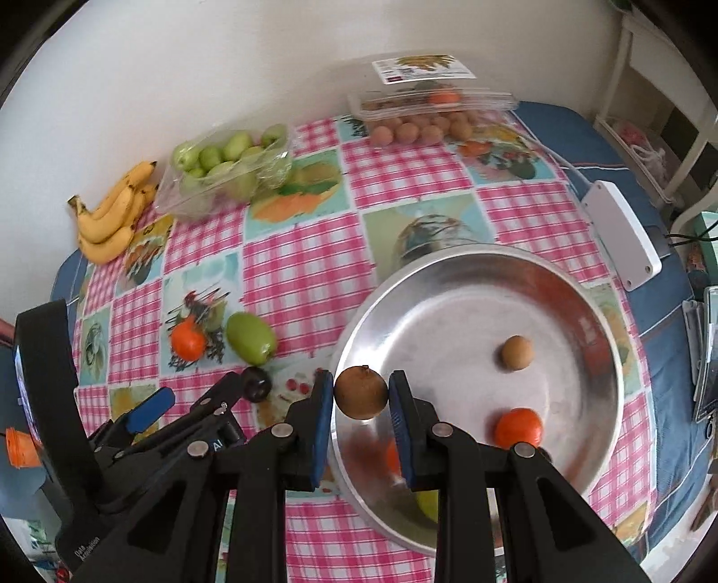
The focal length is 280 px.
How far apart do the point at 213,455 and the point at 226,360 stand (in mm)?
188

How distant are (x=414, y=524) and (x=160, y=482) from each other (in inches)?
6.87

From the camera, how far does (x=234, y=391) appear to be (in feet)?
0.54

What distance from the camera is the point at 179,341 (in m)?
0.21

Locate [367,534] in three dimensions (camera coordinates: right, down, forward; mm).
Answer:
(8, 180, 165)

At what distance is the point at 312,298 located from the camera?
9.42 inches

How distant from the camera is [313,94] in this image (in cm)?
29.6

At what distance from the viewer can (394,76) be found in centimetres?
21.7

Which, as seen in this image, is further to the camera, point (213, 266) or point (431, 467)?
point (213, 266)

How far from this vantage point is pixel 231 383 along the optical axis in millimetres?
165

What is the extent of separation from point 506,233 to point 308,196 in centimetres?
20.7

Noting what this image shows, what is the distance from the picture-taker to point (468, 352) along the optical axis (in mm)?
203

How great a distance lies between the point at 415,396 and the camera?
0.20 meters

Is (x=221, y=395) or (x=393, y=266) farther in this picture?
(x=393, y=266)

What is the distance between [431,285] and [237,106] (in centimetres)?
35.8

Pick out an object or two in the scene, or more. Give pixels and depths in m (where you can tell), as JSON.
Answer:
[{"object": "small brown round fruit", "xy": [360, 393], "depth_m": 0.119}, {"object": "partly hidden green fruit", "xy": [426, 503], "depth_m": 0.145}, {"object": "silver bowl", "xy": [579, 296], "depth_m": 0.168}, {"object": "white box", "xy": [621, 233]}]

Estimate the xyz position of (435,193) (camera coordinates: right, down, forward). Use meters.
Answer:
(0.078, -0.115, 0.252)

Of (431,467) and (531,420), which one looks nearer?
(431,467)
